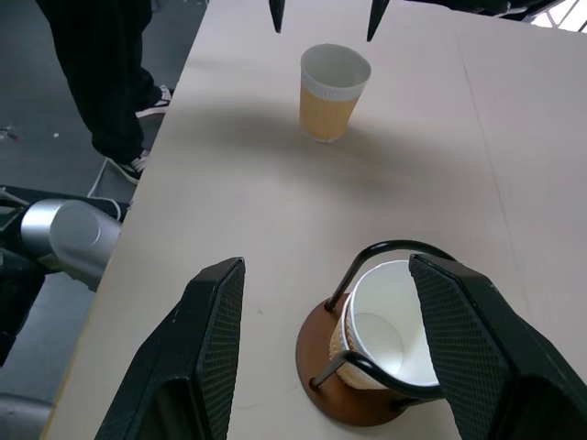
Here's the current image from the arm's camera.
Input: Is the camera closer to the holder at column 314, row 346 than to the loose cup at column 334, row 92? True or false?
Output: true
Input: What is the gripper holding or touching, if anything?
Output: Nothing clearly held; one finger overlaps the holder
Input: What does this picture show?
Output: A pale table seen from above with two paper cups on it, one of them in a round brown holder with dark curved bars, with black gripper fingers in view and a person's legs beside the table.
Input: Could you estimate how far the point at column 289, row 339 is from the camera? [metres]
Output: 0.299 m
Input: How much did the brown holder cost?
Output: I can't tell its price from the photo.
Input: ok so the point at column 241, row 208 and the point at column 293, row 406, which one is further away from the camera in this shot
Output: the point at column 241, row 208
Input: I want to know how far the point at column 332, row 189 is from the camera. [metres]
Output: 0.393 m
